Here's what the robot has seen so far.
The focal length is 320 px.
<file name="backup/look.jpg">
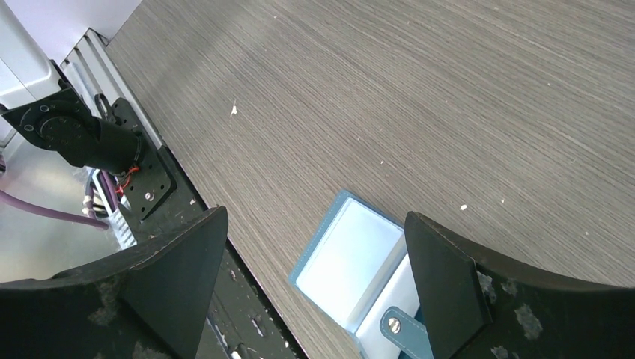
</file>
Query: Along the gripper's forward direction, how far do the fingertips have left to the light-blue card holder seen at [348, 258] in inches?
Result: Roughly 1.8 inches
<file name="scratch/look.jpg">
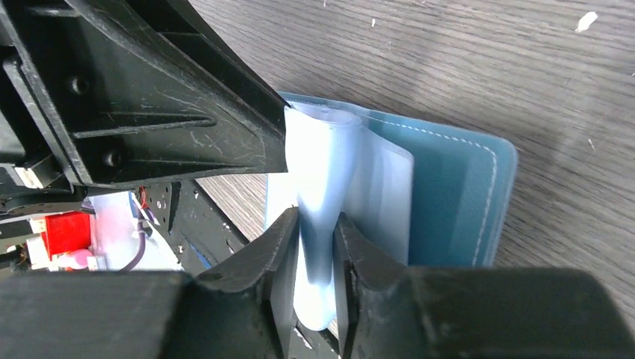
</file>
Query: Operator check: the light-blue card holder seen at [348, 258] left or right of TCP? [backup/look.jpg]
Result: Right
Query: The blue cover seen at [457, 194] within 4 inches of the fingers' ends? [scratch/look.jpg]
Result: Yes
